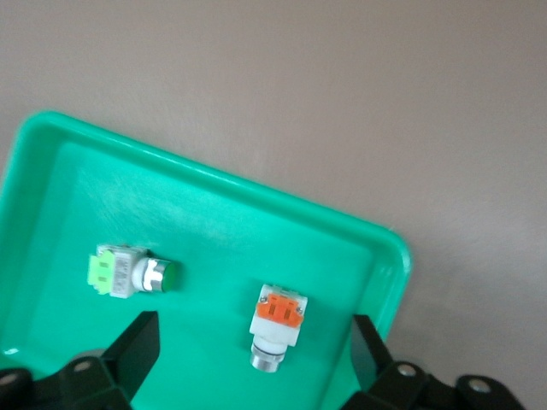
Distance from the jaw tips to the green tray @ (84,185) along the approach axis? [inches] Around 5.4 in
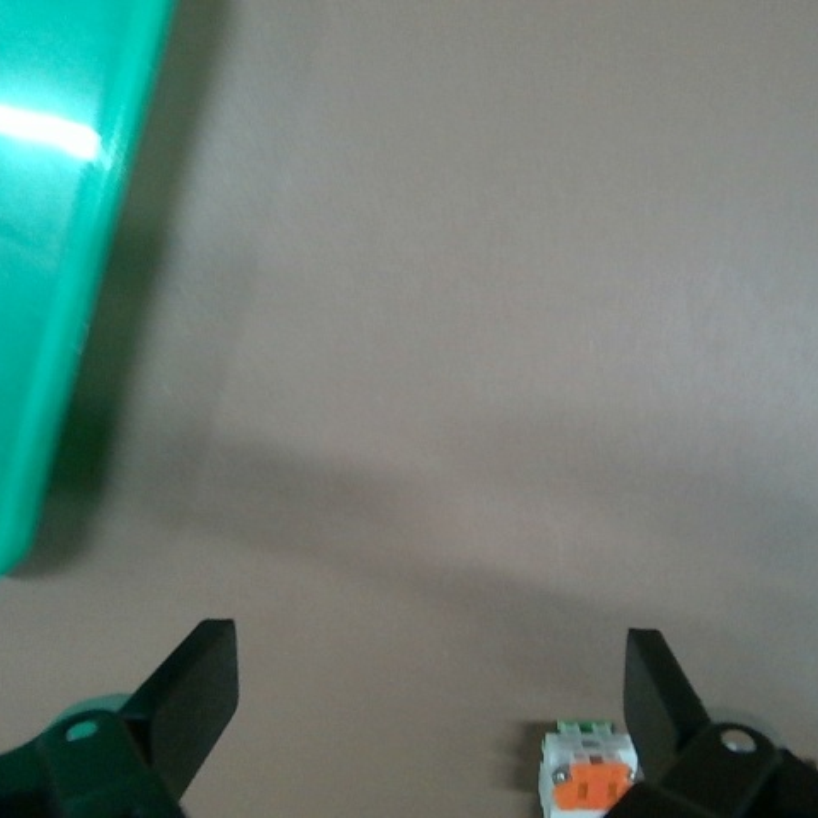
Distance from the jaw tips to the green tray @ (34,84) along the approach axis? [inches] Around 3.2 in
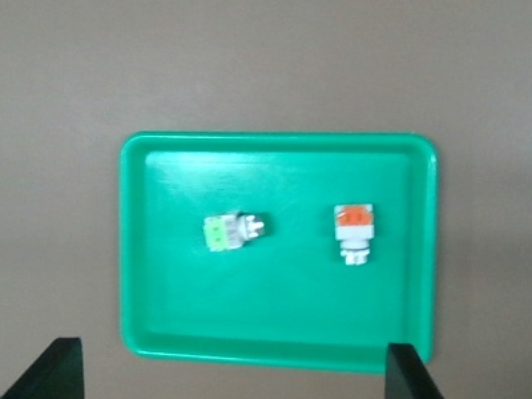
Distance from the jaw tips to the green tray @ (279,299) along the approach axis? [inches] Around 15.8 in
